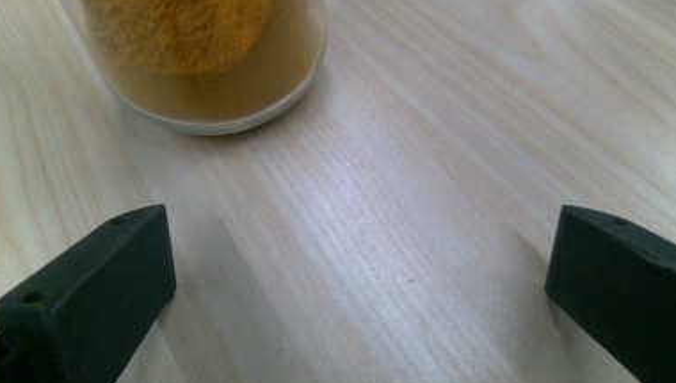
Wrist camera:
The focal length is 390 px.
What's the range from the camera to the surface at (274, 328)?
Approximately 11.5 centimeters
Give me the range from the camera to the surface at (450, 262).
Approximately 12.6 centimeters
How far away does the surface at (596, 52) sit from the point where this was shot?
Approximately 17.0 centimeters
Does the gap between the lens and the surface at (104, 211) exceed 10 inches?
No
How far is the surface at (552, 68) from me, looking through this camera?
Approximately 16.5 centimeters
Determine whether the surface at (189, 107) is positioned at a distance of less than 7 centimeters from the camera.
No
